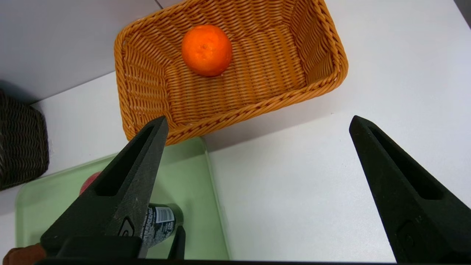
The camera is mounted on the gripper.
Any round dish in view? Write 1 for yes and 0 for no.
0
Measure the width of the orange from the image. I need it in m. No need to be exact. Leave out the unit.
0.07
